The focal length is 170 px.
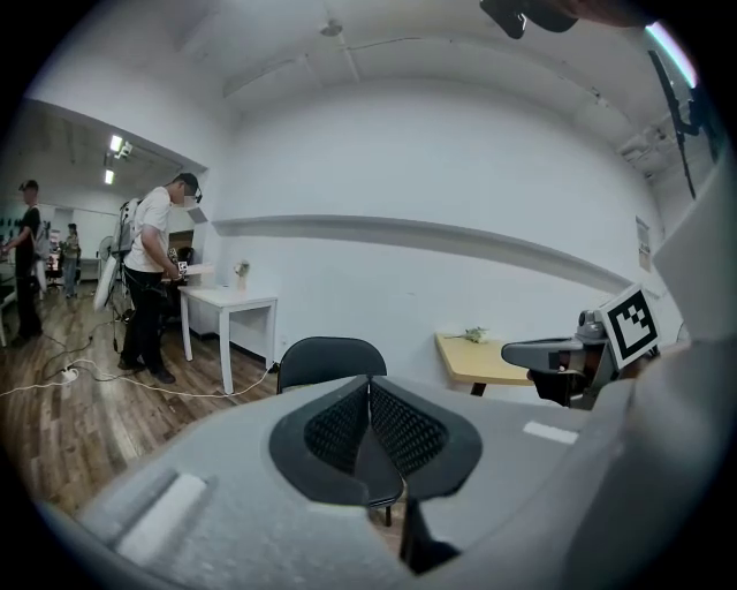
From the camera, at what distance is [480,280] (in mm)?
1152

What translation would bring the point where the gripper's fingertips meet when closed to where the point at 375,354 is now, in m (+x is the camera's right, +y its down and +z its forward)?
(0.027, 0.221, 0.631)

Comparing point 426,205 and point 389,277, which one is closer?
point 426,205

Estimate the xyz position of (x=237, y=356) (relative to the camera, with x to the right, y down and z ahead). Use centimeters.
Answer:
(-147.1, 72.9, 162.6)

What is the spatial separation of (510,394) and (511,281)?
0.93 meters

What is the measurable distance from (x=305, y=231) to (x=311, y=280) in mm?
452

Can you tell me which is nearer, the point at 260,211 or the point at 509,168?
the point at 509,168

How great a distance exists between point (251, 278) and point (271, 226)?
579 millimetres

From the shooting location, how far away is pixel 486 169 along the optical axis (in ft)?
3.17

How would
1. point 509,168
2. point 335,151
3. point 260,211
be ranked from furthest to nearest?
point 260,211 > point 335,151 > point 509,168

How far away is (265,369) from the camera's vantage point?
1.56m

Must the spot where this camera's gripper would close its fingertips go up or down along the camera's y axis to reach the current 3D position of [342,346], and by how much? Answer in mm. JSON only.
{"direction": "down", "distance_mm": 177}

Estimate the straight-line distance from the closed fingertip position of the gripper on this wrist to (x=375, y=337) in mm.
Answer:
1277

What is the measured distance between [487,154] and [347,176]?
3.621ft

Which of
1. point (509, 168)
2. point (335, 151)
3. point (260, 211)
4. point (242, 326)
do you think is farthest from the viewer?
point (242, 326)

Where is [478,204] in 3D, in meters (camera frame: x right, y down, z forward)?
(0.763, -0.608, 1.008)

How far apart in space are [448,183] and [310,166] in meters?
1.13

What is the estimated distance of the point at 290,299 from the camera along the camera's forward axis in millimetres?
1515

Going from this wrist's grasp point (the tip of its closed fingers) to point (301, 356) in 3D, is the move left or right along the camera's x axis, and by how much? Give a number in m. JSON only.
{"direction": "left", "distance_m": 0.273}

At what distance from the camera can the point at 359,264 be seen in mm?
1355

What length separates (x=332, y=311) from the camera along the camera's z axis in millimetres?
1424

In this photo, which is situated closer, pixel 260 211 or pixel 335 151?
pixel 335 151

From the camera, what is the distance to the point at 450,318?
1213 mm

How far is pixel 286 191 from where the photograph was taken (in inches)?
52.03

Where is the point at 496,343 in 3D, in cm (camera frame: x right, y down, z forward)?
(91.5, 36.8, 104.2)

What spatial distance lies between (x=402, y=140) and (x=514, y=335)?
5.774 feet

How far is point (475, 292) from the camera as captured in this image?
1164mm
